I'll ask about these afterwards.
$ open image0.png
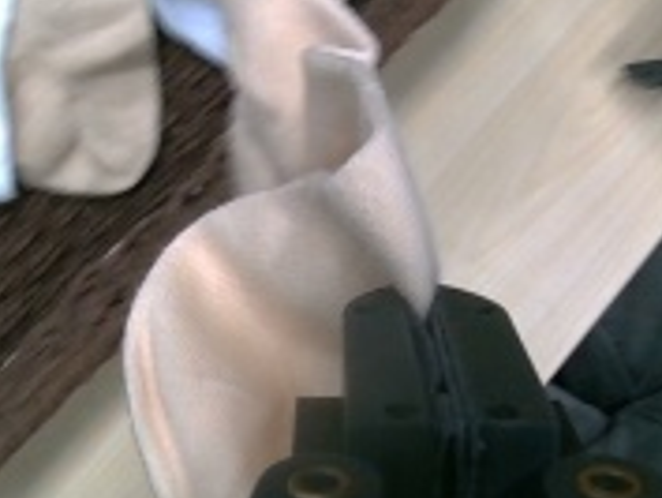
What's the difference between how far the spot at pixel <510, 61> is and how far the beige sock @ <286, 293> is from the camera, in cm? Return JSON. {"result_cm": 25.1}
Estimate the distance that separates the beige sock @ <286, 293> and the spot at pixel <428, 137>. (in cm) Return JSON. {"result_cm": 25.0}
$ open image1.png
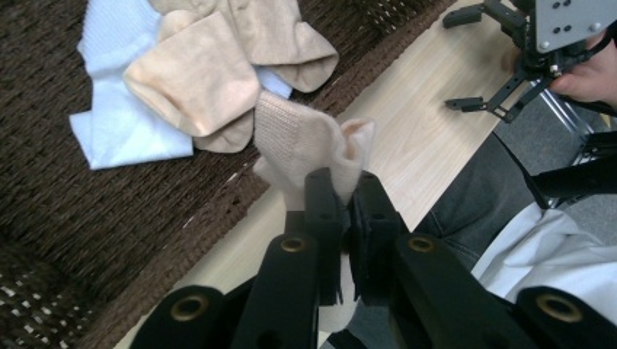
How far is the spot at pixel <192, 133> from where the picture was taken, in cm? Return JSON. {"result_cm": 26.5}
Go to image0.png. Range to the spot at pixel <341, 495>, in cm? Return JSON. {"result_cm": 6.9}
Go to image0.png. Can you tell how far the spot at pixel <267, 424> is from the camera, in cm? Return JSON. {"result_cm": 13.4}
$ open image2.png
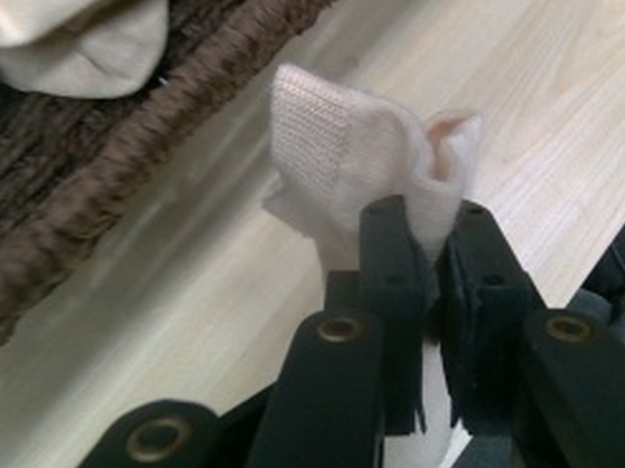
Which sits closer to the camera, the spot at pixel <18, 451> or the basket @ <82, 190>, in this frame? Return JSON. {"result": "basket @ <82, 190>"}
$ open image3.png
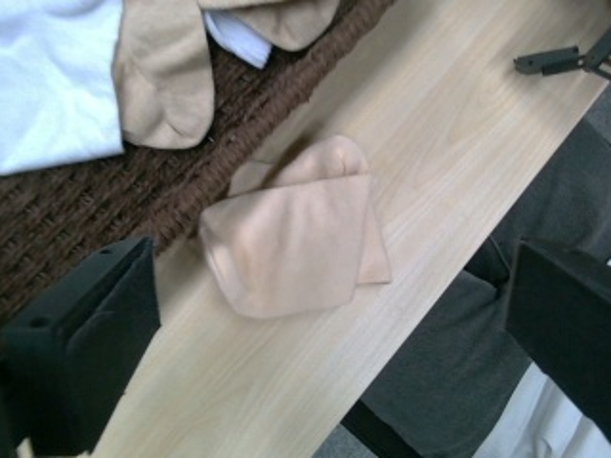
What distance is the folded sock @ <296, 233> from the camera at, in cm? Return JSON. {"result_cm": 25.9}
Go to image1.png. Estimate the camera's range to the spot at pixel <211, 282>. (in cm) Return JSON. {"result_cm": 29.9}
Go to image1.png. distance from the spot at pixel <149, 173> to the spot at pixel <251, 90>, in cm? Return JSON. {"result_cm": 11.8}
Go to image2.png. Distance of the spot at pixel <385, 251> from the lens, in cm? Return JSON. {"result_cm": 8.8}
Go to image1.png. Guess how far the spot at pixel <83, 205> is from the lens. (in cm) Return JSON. {"result_cm": 26.7}
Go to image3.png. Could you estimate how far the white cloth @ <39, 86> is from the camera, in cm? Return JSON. {"result_cm": 22.8}
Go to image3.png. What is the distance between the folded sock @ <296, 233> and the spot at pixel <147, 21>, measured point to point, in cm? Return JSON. {"result_cm": 14.8}
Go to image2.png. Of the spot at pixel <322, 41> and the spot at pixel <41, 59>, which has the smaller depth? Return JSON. {"result": "spot at pixel <41, 59>"}
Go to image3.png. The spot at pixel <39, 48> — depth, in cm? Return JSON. {"result_cm": 22.9}
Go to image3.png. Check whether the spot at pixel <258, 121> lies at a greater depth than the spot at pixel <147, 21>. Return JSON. {"result": false}
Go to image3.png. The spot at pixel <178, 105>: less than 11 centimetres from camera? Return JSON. {"result": false}
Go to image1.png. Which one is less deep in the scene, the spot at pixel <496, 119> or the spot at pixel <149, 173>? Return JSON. {"result": "spot at pixel <149, 173>"}
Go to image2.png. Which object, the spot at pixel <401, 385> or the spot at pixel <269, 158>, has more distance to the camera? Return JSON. {"result": "spot at pixel <269, 158>"}
